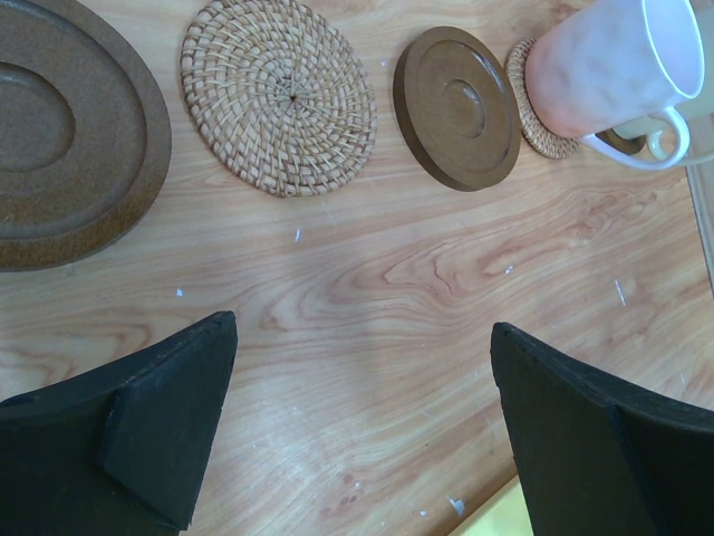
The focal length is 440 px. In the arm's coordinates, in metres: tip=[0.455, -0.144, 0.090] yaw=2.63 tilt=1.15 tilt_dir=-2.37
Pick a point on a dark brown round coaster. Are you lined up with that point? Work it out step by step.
Dark brown round coaster: at (454, 101)
Going straight down, the gripper lands at: (279, 333)
Error right in the image ~ 0.108 m
Error up in the image ~ 0.159 m
Image right, in the arm's axes = (cos(yaw), sin(yaw)) = (cos(2.63), sin(2.63)) = (-0.872, 0.490)
Image up, in the arm's axes = (-sin(yaw), cos(yaw)) = (-0.490, -0.872)
Move = error right * image right + error up * image up = 0.108 * (-0.872, 0.490) + 0.159 * (-0.490, -0.872) = (-0.172, -0.086) m
Goal = tip + move = (0.455, -0.144) + (-0.172, -0.086) = (0.283, -0.230) m
Distance to move = sqrt((-0.172)**2 + (-0.086)**2) = 0.192 m
Lined up (within 0.02 m)? 0.192 >= 0.02, so no
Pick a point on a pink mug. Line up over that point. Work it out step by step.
Pink mug: at (623, 60)
Going straight down, the gripper lands at: (279, 333)
Error right in the image ~ 0.184 m
Error up in the image ~ 0.177 m
Image right, in the arm's axes = (cos(yaw), sin(yaw)) = (cos(2.63), sin(2.63)) = (-0.872, 0.490)
Image up, in the arm's axes = (-sin(yaw), cos(yaw)) = (-0.490, -0.872)
Move = error right * image right + error up * image up = 0.184 * (-0.872, 0.490) + 0.177 * (-0.490, -0.872) = (-0.247, -0.064) m
Goal = tip + move = (0.455, -0.144) + (-0.247, -0.064) = (0.208, -0.208) m
Distance to move = sqrt((-0.247)**2 + (-0.064)**2) = 0.255 m
Lined up before moving (within 0.02 m)? 0.255 >= 0.02, so no
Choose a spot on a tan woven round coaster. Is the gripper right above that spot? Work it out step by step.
Tan woven round coaster: at (279, 94)
Going straight down, the gripper lands at: (279, 333)
Error right in the image ~ -0.013 m
Error up in the image ~ 0.119 m
Image right, in the arm's axes = (cos(yaw), sin(yaw)) = (cos(2.63), sin(2.63)) = (-0.872, 0.490)
Image up, in the arm's axes = (-sin(yaw), cos(yaw)) = (-0.490, -0.872)
Move = error right * image right + error up * image up = -0.013 * (-0.872, 0.490) + 0.119 * (-0.490, -0.872) = (-0.047, -0.110) m
Goal = tip + move = (0.455, -0.144) + (-0.047, -0.110) = (0.408, -0.254) m
Distance to move = sqrt((-0.047)**2 + (-0.110)**2) = 0.120 m
Lined up (within 0.02 m)? 0.120 >= 0.02, so no
